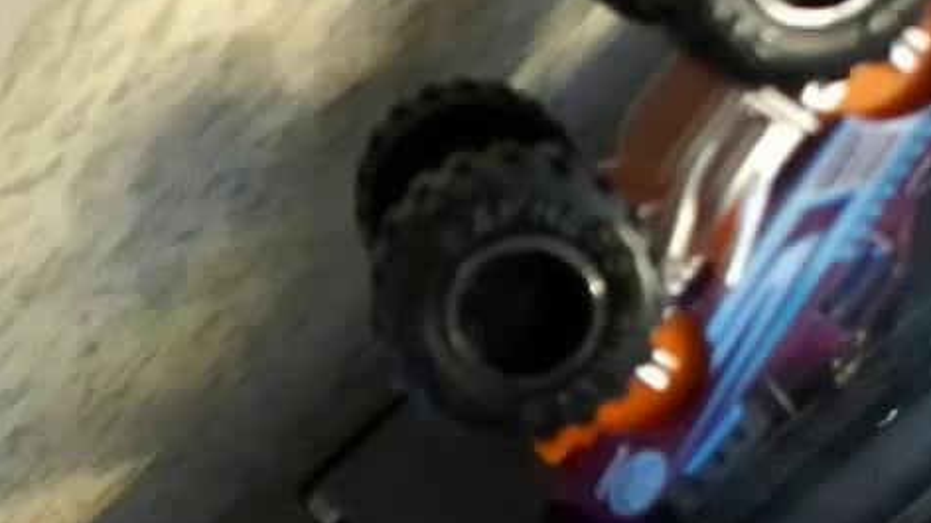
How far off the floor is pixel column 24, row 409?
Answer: 0.0 cm.
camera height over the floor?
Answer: 10.6 cm.
